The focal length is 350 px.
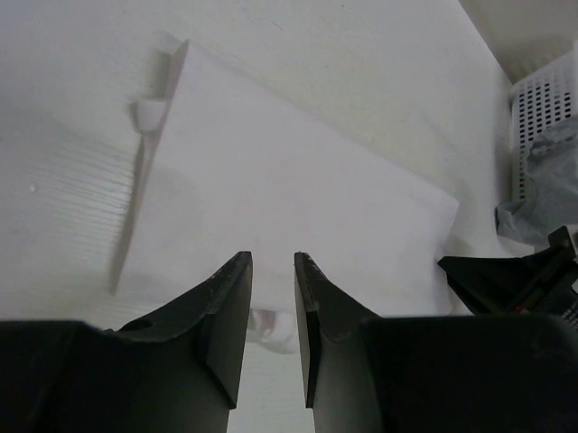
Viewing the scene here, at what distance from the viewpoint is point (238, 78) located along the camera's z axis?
0.243 meters

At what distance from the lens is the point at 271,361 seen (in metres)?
0.247

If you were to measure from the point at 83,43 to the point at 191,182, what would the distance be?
0.298 feet

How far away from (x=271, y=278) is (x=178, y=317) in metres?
0.172

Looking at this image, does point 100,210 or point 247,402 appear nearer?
point 100,210

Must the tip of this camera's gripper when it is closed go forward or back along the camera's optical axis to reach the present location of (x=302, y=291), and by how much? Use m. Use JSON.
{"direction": "back", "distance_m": 0.049}

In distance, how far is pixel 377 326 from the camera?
0.111 feet

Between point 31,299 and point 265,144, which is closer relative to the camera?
point 31,299

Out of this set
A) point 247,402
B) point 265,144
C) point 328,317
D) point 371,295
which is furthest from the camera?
point 371,295

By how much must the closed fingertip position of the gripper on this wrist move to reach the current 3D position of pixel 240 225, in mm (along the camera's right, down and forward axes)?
(-23, -14, 88)

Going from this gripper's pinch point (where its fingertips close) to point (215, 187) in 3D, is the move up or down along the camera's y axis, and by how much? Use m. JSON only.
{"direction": "up", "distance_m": 0.039}

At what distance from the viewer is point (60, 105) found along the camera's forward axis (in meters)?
0.173

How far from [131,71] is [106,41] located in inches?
0.74

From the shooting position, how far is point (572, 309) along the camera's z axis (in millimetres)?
340

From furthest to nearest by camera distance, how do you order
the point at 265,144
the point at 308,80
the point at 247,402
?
the point at 308,80, the point at 265,144, the point at 247,402

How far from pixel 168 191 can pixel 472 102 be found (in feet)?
1.692

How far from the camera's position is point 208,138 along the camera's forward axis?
0.226 m

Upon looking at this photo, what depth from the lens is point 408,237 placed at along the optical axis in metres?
0.380

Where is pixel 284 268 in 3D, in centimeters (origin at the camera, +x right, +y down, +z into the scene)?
(0.1, 3.4, 26.0)

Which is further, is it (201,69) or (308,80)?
(308,80)

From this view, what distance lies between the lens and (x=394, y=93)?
382 mm

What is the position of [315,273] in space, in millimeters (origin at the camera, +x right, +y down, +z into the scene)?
(11, 17, 115)

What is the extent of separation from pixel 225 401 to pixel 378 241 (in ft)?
0.894

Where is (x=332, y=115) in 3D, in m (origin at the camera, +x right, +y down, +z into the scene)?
(0.045, -0.093, 0.310)

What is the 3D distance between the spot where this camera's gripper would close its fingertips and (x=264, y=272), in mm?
100

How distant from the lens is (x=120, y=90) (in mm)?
192

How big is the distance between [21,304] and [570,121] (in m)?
0.708
